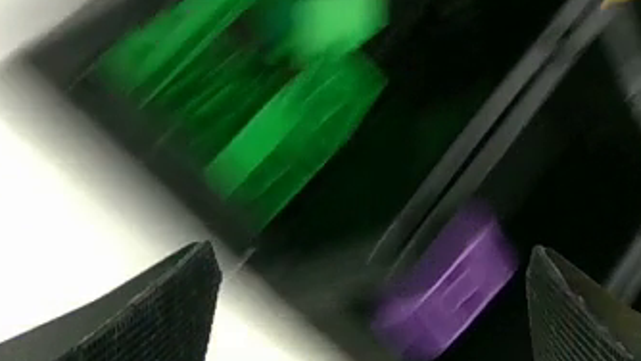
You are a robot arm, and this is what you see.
Scanning the photo from top to bottom, which of the purple brick located at (444,281) or the green legos would you reach first? Answer in JSON.
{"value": "the green legos"}
From the camera's view, which side of the green legos faces away from the purple brick located at (444,281), left or right, so a sideways reach there won't hit the purple brick located at (444,281)? Answer in JSON.
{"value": "left"}
If a visual-servo error is the purple brick located at (444,281)'s pixel position minus the green legos's, does the x part of that error point left or right? Answer in JSON.
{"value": "right"}
